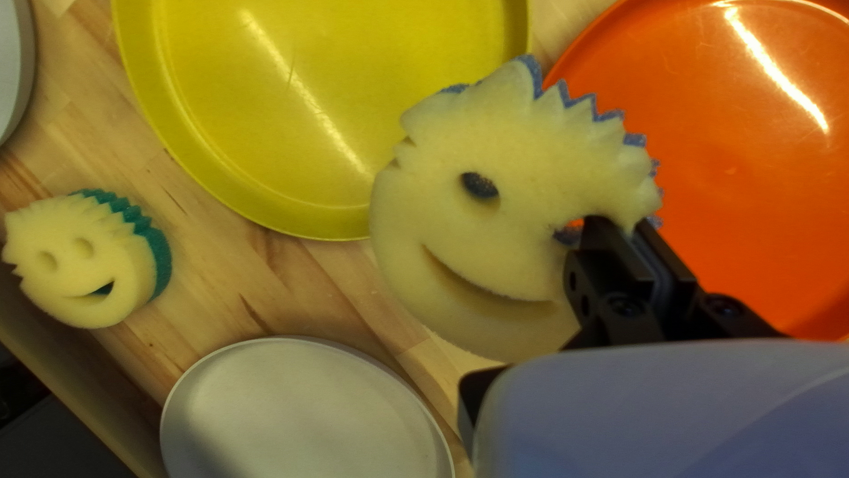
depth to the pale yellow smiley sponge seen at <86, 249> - 0.332 meters
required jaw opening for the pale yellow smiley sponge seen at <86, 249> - 0.103 meters
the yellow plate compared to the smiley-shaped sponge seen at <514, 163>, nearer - the smiley-shaped sponge
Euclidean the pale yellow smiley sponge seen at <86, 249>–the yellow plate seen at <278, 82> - 0.182 meters
